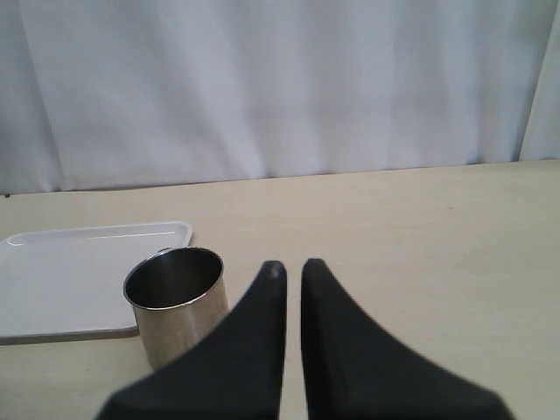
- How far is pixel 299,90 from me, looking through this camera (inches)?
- I'd say 26 in.
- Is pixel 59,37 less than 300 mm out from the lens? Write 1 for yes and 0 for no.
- 0
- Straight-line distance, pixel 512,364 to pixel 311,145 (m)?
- Somewhere around 0.43 m.
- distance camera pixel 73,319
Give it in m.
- About 0.44 m from the camera.
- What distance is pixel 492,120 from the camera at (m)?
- Pixel 492,120 sits about 0.67 m away.
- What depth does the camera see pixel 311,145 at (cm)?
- 70 cm from the camera.
